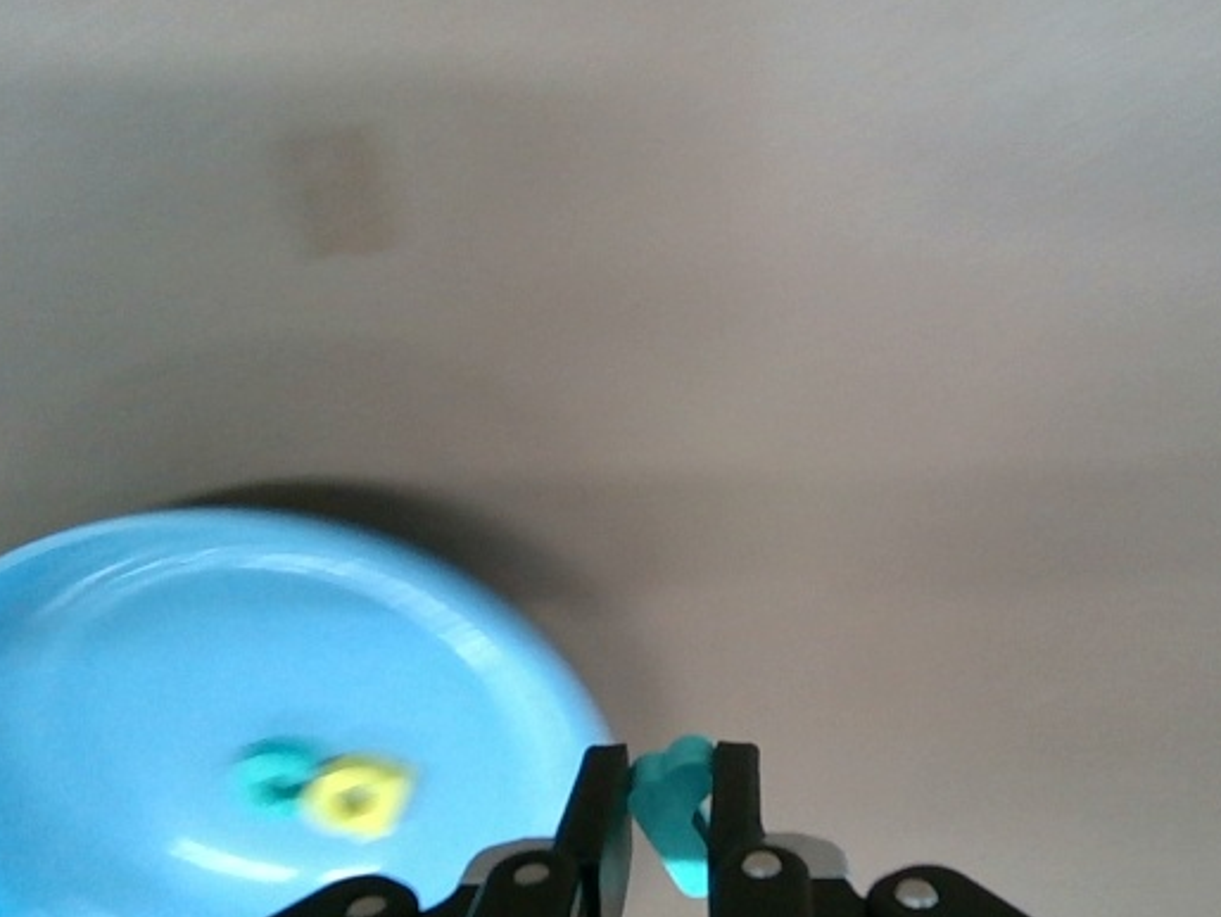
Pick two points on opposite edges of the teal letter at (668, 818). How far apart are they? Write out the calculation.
True size ≈ 2.0 cm
Opposite edges: (666, 871), (672, 741)
Size in pixels = √((672 − 666)² + (871 − 741)²) = 130 px
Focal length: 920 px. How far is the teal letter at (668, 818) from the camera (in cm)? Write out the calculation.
Distance from the camera = focal length × true size / size in pixels = 920 × 2.0 / 130 = 14.2 cm
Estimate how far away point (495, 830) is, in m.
0.285
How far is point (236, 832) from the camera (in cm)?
28.2
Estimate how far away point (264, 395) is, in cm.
23.7
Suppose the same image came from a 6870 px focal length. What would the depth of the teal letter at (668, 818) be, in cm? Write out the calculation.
Distance from the camera = focal length × true size / size in pixels = 6870 × 2.0 / 130 = 105.7 cm
